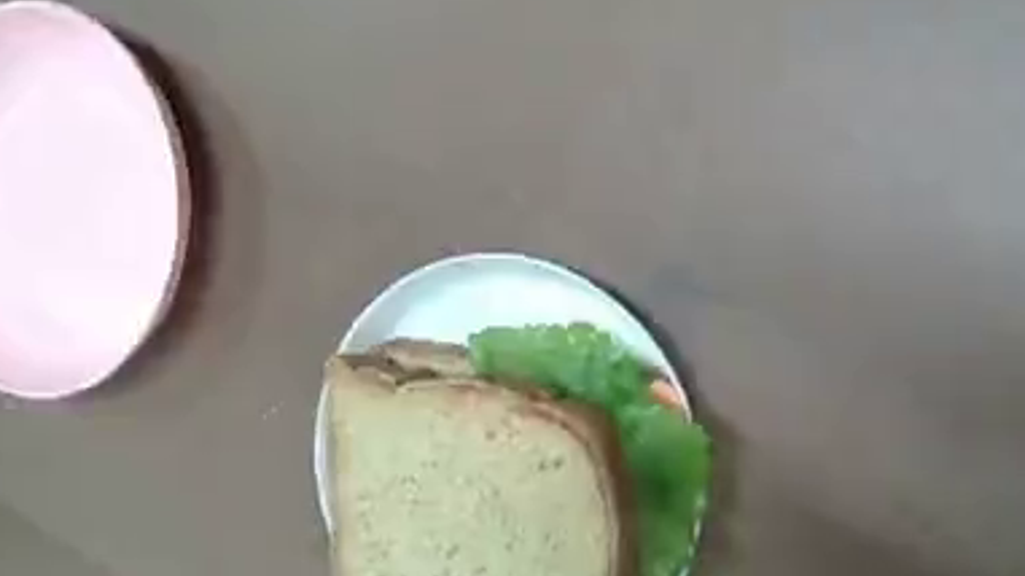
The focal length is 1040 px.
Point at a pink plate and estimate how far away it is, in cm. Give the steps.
Location: (36, 168)
Opposite edges: (39, 4), (39, 397)
Apparent size = 397 - 4 = 393 px
True size ~ 19.8 cm
Distance = focal length * true size / apparent size = 1040 * 19.8 / 393 = 52.4 cm
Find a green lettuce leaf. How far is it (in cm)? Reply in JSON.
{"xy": [579, 362], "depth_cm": 41.6}
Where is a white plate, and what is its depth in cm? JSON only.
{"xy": [453, 300], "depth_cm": 45.8}
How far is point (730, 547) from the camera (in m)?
0.430
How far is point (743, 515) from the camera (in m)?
0.427
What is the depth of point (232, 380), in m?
0.515
